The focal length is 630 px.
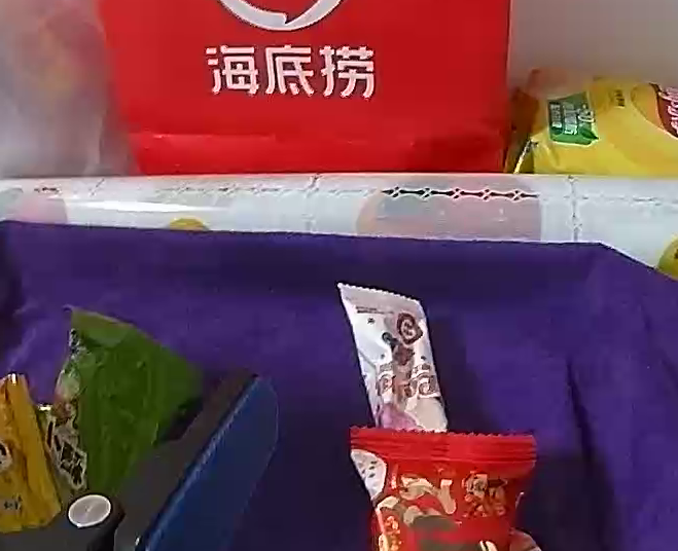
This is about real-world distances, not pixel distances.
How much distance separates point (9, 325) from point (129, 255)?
8.2 cm

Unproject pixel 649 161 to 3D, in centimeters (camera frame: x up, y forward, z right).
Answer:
(6.1, 30.9, 16.6)

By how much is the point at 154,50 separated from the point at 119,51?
0.081 ft

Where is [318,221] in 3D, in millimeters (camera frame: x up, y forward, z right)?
(25, 295, -10)

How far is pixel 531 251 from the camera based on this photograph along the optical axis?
26.8cm

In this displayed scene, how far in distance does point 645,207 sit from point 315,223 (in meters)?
0.156

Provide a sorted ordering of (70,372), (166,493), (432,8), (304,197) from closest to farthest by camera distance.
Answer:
(166,493), (70,372), (432,8), (304,197)

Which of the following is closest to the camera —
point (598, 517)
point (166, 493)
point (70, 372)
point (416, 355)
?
point (166, 493)

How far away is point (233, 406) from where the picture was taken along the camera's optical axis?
0.102 m

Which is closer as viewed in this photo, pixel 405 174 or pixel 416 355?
pixel 416 355

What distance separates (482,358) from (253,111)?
18.1 centimetres

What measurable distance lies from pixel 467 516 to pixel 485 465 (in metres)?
0.017

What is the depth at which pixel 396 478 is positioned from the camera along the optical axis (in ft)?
0.599

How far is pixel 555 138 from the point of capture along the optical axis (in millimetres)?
321

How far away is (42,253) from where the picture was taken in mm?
325

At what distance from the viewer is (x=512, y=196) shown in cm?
28.3

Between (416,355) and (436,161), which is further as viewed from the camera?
(436,161)

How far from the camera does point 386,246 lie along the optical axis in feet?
0.932

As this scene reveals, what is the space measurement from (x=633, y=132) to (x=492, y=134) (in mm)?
88

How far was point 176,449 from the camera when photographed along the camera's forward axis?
9.3cm

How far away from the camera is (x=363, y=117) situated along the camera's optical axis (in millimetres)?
318

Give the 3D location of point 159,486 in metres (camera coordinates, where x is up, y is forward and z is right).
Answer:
(-0.030, 0.084, -0.026)

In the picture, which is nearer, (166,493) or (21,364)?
(166,493)
